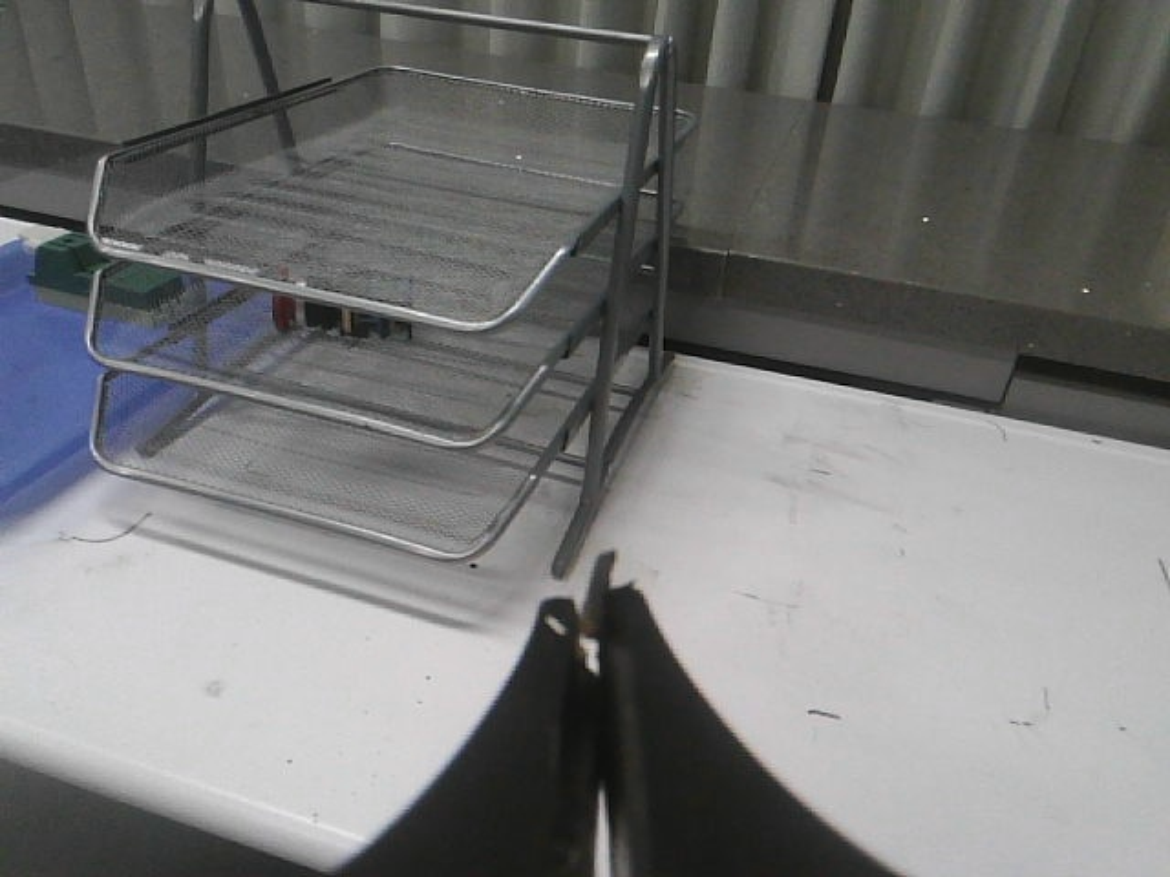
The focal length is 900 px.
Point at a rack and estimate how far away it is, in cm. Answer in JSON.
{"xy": [404, 309], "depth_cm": 42.6}
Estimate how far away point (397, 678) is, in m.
0.436
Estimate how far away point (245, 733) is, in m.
0.402
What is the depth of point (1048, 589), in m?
0.531
